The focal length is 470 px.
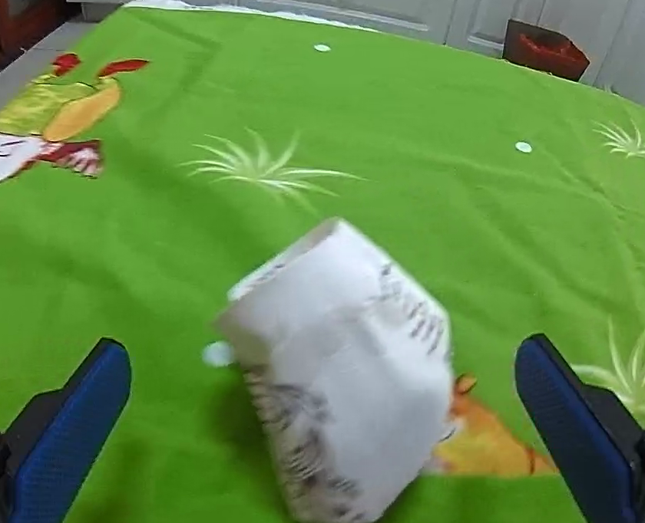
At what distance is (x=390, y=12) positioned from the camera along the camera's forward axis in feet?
4.63

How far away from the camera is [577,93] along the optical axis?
31.3 cm

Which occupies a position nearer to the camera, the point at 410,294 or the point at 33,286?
the point at 410,294

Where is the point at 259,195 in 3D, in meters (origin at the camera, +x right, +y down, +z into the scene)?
(-0.028, -0.028, 0.204)

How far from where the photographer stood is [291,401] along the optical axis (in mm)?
110

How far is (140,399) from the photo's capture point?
0.462 feet

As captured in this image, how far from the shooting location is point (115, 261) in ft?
0.57

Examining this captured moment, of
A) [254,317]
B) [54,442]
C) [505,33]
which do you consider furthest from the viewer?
[505,33]

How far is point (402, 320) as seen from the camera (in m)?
0.12

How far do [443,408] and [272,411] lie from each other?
4.4 centimetres

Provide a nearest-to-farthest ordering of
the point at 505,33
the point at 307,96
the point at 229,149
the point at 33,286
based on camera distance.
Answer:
the point at 33,286, the point at 229,149, the point at 307,96, the point at 505,33

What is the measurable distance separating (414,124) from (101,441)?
0.731 ft

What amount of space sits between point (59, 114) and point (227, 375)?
0.18 metres

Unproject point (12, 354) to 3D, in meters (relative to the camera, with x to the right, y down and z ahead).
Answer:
(-0.110, 0.036, 0.141)

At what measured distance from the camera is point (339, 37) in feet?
1.03

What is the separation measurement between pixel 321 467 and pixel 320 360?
0.03m

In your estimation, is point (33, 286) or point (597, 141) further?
point (597, 141)

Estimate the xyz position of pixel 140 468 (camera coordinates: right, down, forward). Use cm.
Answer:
(-5.5, 6.4, 12.7)

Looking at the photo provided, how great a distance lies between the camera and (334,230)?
11.8 centimetres

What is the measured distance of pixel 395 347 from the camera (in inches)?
4.60

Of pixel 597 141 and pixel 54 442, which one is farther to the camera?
pixel 597 141

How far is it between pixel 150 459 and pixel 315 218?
0.12 metres

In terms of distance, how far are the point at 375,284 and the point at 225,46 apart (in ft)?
0.78
